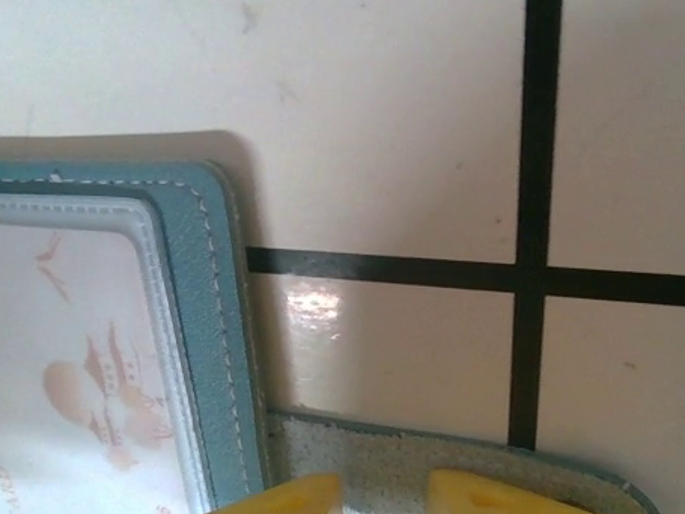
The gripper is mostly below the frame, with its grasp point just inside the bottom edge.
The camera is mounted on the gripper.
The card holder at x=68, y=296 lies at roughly 9.5 cm from the camera.
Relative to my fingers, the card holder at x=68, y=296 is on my left.
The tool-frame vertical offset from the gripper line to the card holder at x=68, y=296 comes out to 2.8 cm up.
